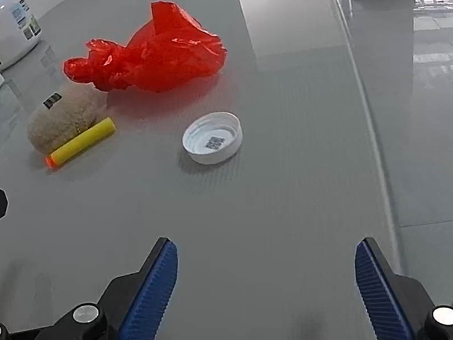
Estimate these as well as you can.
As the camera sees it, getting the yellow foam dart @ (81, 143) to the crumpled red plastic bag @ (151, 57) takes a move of 70 mm to the right, 67 mm up and 15 mm back.
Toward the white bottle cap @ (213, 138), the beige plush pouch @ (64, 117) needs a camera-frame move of 140 mm to the right, 23 mm down and 29 mm back.
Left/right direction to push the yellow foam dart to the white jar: left.
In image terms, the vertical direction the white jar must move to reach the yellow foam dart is down.
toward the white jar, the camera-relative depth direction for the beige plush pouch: farther
